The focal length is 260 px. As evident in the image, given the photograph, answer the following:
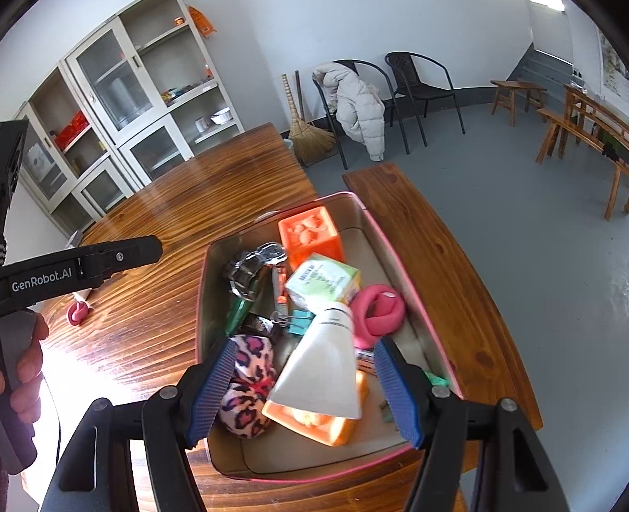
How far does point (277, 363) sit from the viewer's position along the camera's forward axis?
0.220m

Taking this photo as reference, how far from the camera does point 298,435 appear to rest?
17.4 cm

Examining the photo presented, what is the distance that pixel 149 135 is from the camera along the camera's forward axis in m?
1.269

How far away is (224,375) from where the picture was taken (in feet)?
0.304

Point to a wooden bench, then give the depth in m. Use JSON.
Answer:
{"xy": [426, 240], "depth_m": 0.656}

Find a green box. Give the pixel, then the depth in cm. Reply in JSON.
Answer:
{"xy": [324, 279], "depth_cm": 21.7}

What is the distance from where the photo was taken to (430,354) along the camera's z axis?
174 mm

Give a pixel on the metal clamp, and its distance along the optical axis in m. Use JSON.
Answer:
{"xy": [253, 263], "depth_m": 0.253}

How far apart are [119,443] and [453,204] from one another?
159.5 centimetres

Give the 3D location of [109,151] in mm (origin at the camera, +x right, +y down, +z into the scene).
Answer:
(-1333, -729, 1179)

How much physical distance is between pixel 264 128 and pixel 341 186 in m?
1.017

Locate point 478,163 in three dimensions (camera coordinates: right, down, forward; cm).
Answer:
(120.0, -69.5, 151.2)

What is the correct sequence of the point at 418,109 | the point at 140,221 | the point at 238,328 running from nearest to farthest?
the point at 238,328 < the point at 140,221 < the point at 418,109

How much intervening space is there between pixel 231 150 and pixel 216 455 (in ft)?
2.246

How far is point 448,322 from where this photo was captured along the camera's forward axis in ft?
1.629

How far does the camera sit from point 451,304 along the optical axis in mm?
521

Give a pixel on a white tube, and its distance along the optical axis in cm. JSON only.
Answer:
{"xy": [326, 365], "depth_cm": 13.7}

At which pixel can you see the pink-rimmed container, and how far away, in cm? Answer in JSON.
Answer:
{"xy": [405, 277], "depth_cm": 18.7}

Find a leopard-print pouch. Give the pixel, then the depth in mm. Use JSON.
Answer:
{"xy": [247, 385], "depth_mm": 179}

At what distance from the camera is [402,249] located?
2.156 ft

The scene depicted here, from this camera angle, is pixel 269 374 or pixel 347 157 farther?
pixel 347 157

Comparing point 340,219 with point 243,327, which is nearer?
point 243,327

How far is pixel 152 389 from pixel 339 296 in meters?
0.249
